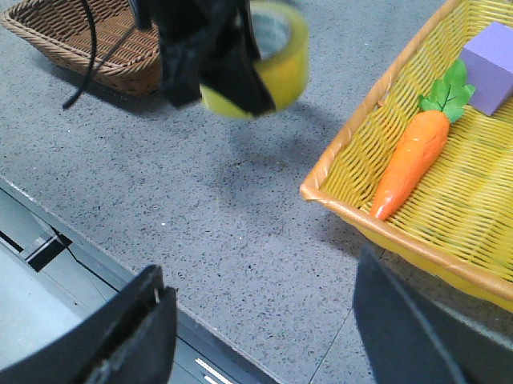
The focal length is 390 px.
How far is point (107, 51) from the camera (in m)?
0.538
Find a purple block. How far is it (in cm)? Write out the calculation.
Position in the image: (489, 56)
Opposite edges: (486, 28), (486, 114)
Size in the image = 114 − 28 = 86 px
Actual size ≈ 8.8 cm
Depth = focal length × actual size ÷ size in the image = 390 × 8.8 ÷ 86 = 39.9 cm
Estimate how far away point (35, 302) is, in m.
1.161
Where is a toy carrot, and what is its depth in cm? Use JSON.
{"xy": [409, 160], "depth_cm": 35.3}
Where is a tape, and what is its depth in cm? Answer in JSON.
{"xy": [284, 60], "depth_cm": 30.9}
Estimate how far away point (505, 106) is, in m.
0.435
